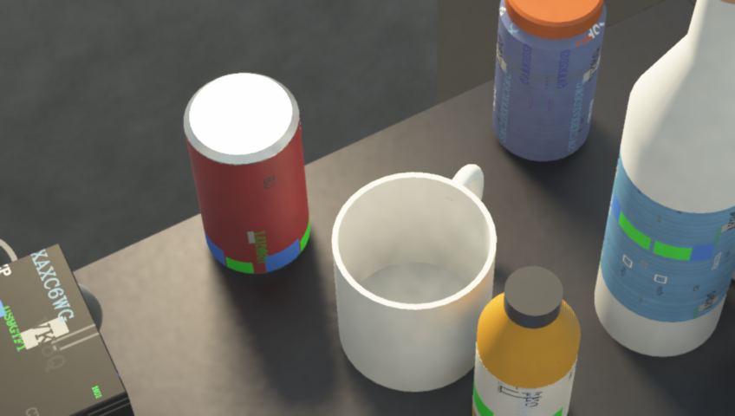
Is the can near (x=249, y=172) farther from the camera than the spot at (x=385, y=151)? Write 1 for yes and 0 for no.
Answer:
0
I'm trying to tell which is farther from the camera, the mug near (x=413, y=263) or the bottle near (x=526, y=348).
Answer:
mug
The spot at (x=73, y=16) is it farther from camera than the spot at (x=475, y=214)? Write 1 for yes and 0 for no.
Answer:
1
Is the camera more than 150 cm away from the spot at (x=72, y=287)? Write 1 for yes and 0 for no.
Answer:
0
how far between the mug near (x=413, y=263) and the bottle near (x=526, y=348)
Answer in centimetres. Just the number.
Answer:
16.9
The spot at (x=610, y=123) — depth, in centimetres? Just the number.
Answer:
103.8
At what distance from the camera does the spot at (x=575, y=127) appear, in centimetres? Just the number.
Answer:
99.4
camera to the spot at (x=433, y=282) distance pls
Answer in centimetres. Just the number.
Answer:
96.5
